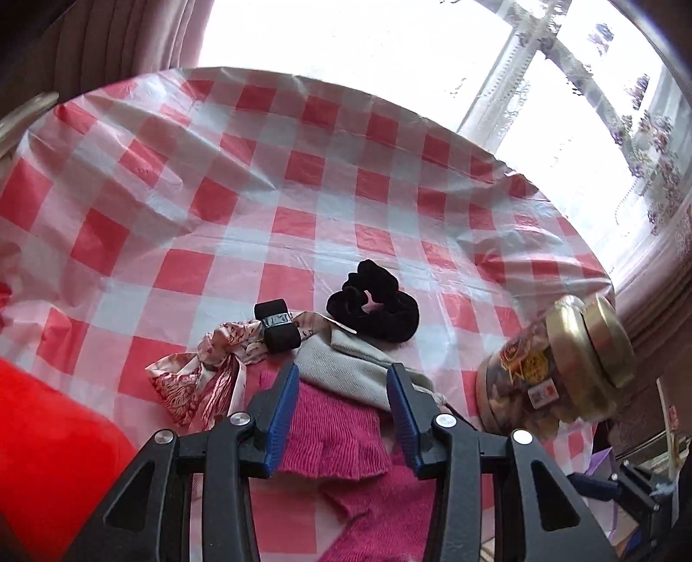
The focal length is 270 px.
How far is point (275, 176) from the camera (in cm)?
35.8
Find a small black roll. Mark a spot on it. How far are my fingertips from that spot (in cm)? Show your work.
Where the fingertips would meet: at (340, 367), depth ≈ 13.1 cm
Small black roll: at (277, 324), depth ≈ 21.8 cm
Forward = object depth - fingertip depth = 21.8 - 13.1 = 8.7 cm
Right of the fingertips ≈ -5.3 cm
Down from the fingertips ≈ -1.3 cm
Straight-line distance = √(forward² + right² + down²) = √(8.7² + (-5.3)² + (-1.3)²) = 10.3 cm
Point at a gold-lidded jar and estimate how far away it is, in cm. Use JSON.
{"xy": [558, 368], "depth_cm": 16.5}
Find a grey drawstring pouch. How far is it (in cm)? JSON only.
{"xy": [346, 371], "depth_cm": 20.1}
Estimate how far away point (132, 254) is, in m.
0.218
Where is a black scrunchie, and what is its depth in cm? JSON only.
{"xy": [376, 303], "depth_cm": 28.3}
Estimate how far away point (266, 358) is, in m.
0.218
